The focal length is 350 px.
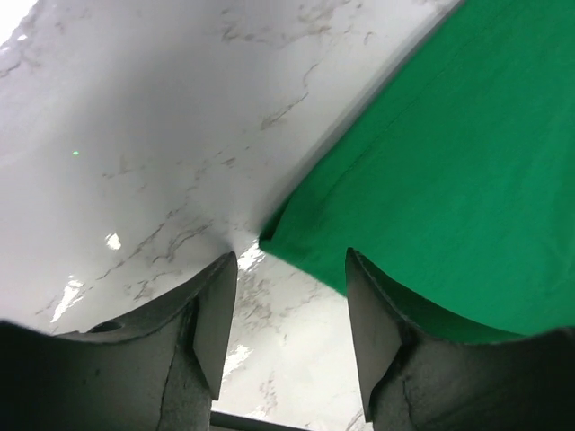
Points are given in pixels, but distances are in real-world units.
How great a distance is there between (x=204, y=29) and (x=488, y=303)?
0.870 ft

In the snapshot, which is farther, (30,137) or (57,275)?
(57,275)

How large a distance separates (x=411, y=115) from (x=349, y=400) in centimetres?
21.5

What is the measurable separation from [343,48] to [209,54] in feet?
0.15

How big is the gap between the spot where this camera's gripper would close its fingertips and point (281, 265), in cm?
1.5

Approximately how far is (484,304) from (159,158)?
0.827ft

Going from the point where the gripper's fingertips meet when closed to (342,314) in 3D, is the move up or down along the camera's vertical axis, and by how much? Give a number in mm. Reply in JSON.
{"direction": "down", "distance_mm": 38}

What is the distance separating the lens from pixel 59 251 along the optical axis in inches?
4.77

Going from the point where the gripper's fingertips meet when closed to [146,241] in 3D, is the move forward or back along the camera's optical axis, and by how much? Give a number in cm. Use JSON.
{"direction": "back", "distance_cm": 1.8}

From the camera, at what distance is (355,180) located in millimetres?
153

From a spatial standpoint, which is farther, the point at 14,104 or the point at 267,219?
the point at 267,219

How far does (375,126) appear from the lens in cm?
14.2

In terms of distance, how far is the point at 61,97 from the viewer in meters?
0.10

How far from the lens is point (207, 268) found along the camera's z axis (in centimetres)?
12.1

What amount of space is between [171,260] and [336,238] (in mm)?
75

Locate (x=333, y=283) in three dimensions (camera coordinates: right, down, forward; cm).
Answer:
(2.1, 3.4, 18.0)

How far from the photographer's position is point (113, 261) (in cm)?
13.1

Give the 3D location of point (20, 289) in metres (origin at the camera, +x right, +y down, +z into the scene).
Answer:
(-0.096, 0.026, 0.123)

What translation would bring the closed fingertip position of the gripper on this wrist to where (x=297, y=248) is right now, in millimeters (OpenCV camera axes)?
(4, -5, 9)

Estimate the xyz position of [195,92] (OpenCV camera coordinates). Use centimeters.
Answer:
(-3.1, -4.0, 11.1)

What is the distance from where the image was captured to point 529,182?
20.5 cm

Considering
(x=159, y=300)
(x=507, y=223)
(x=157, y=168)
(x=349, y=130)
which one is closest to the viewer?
(x=159, y=300)

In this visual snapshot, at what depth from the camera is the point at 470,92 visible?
15.2 centimetres

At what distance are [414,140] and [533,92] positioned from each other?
6.9 cm

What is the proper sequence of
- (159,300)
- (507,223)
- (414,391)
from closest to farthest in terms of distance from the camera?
(414,391)
(159,300)
(507,223)

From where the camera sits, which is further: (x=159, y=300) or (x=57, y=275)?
(x=57, y=275)

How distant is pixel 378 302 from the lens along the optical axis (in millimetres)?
91
